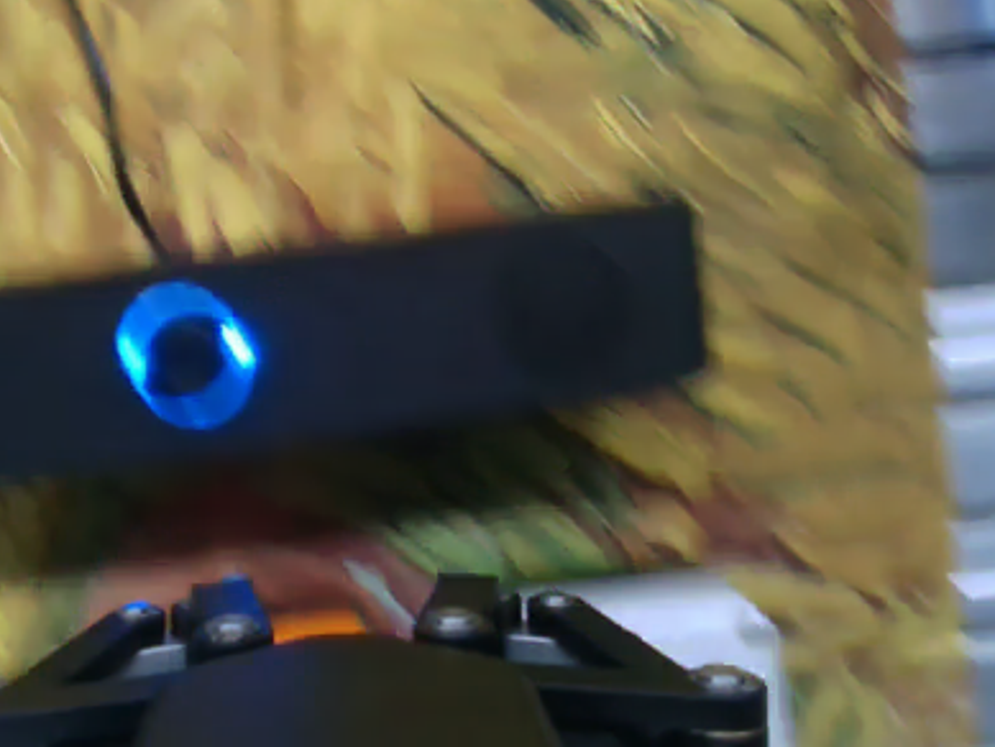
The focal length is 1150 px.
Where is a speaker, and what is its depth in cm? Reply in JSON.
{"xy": [262, 354], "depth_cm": 33.2}
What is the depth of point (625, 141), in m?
0.392
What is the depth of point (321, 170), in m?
0.390
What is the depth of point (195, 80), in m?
0.389
